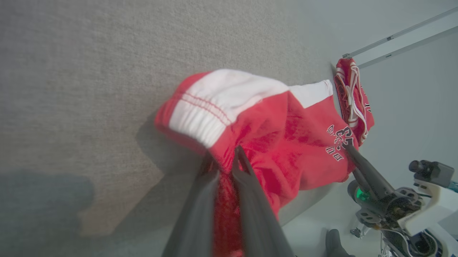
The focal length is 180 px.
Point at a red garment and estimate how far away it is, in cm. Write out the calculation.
Location: (356, 112)
Endpoints: (340, 59), (364, 140)
Size in pixels = sqrt((364 - 340)^2 + (140 - 59)^2) = 84 px
True size: about 17.8 cm
Depth = focal length * true size / size in pixels = 180 * 17.8 / 84 = 38.1 cm
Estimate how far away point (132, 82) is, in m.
0.110
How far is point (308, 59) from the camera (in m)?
0.305
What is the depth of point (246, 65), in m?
0.188
